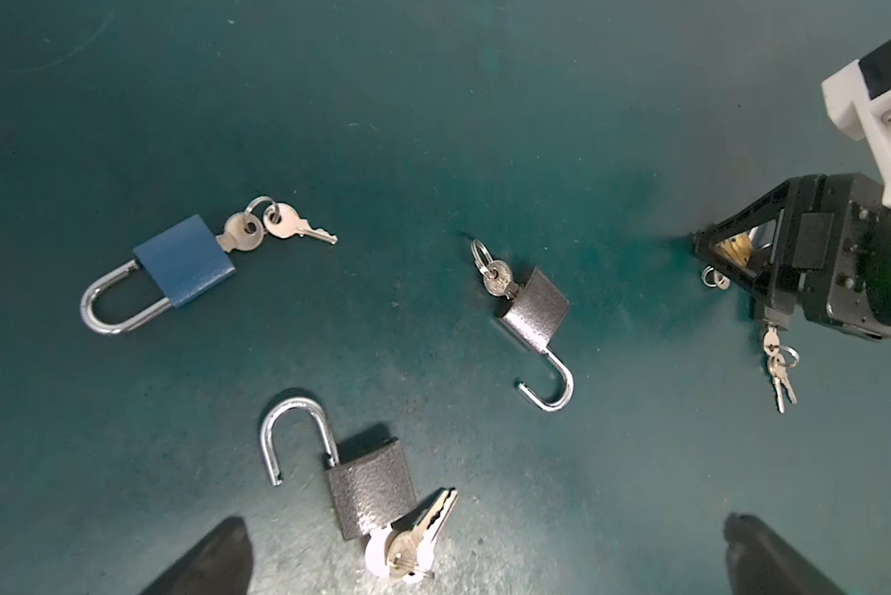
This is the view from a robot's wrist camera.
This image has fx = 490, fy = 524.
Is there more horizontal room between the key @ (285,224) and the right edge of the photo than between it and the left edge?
Yes.

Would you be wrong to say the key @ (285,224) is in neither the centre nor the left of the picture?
Yes.

